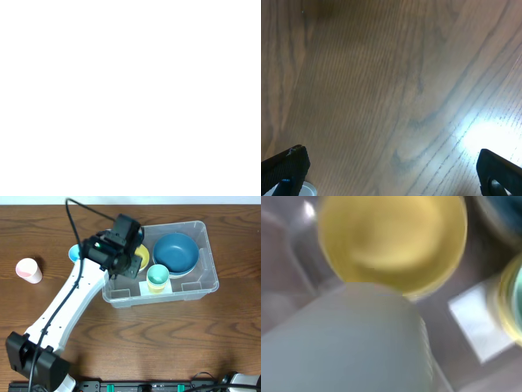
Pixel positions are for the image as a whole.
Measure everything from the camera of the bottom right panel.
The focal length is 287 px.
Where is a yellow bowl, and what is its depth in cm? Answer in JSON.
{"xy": [391, 227], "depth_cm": 27.6}
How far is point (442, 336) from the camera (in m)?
0.305
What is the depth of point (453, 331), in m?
0.305
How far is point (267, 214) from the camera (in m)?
0.298
